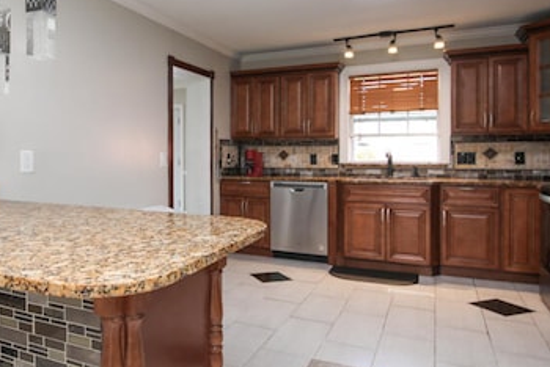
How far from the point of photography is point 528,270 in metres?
4.41

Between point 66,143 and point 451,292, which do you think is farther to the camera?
point 451,292

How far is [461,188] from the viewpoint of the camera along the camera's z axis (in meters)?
4.52

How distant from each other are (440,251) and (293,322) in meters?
2.01

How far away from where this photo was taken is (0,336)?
138 cm

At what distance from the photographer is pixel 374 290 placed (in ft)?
13.5

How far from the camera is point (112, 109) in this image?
317cm

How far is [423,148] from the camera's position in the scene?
522 cm

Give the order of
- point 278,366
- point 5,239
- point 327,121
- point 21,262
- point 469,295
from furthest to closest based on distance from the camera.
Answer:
point 327,121
point 469,295
point 278,366
point 5,239
point 21,262

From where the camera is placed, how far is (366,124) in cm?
538

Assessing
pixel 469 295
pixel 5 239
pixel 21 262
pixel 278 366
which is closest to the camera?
pixel 21 262

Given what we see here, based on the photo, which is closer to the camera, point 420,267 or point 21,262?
point 21,262

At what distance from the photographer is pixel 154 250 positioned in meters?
1.17

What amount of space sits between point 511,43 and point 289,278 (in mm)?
3101

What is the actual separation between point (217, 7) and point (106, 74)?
1.16 m

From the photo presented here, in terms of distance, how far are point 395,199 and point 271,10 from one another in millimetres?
2118

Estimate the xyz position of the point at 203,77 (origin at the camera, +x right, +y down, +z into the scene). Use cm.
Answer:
(-78, -114, 480)

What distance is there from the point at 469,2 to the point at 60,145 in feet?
11.0

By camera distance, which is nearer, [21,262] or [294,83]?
[21,262]

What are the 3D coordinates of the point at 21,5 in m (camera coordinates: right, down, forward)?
(-1.46, -1.03, 2.37)

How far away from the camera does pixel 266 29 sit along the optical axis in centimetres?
446

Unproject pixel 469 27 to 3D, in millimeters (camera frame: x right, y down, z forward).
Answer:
(1792, -1507, 4743)

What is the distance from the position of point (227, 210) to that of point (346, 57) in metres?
2.15
